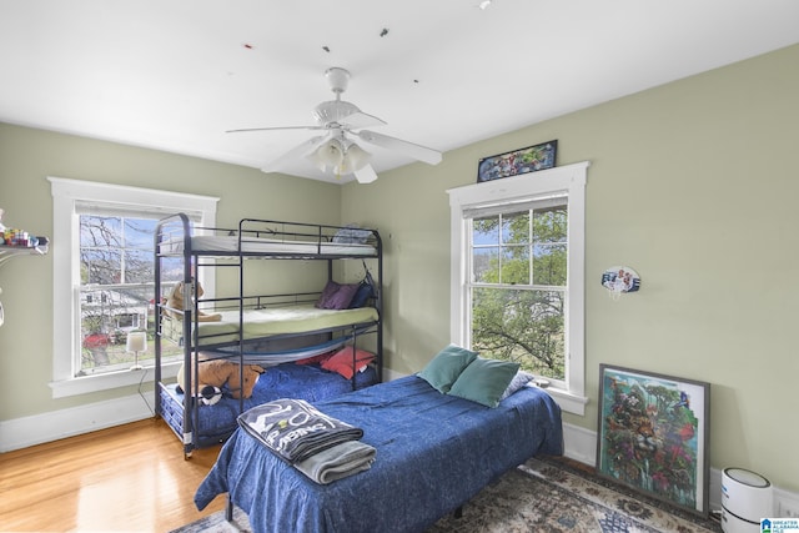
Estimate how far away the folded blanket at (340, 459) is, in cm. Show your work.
Edges: (303, 474), (375, 448)
Physical span ~ 34.3 cm
Span in the image = sqrt((375 - 303)**2 + (474 - 448)**2) = 77 px
Focal length ~ 380 px
Depth = focal length * physical span / span in the image = 380 * 34.3 / 77 = 169.3 cm
